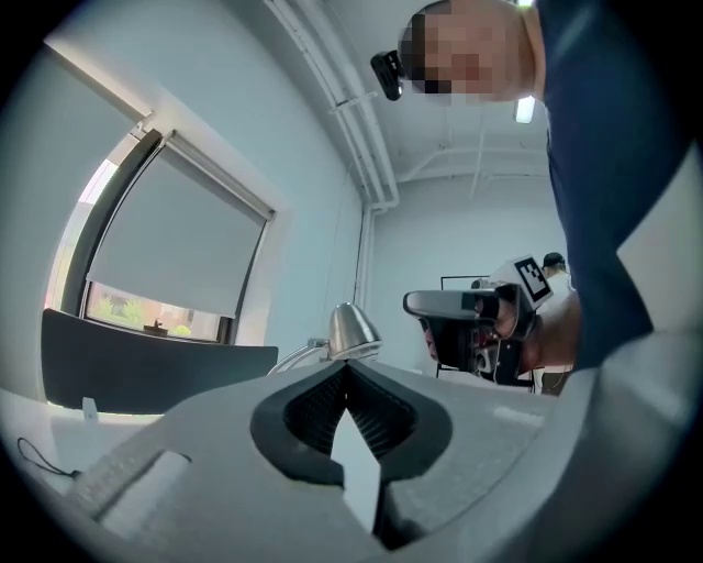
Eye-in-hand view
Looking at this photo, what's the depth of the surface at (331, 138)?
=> The surface at (331, 138) sits about 135 cm away.
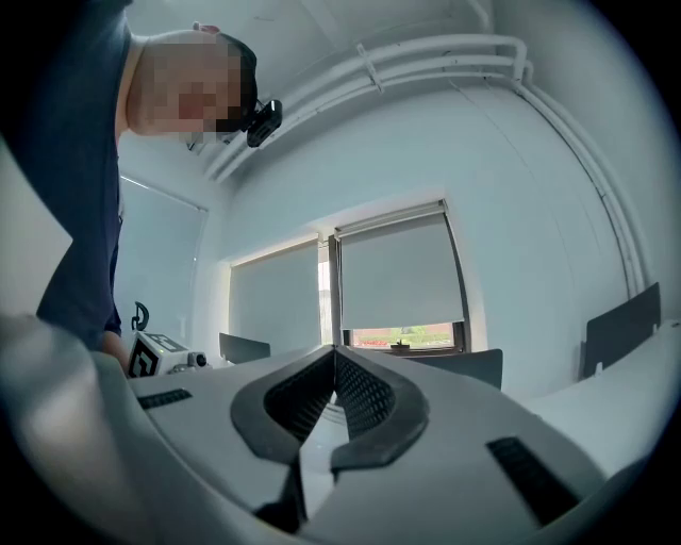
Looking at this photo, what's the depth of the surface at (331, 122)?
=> The surface at (331, 122) sits about 123 cm away.
